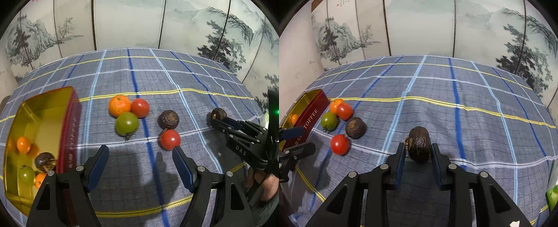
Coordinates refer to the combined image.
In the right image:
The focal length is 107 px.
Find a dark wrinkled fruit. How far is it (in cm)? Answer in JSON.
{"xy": [419, 144], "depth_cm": 10.2}
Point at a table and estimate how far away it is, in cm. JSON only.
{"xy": [470, 122], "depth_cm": 16.3}
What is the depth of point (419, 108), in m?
0.189
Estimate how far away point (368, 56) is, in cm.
93.1
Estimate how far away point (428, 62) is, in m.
0.355
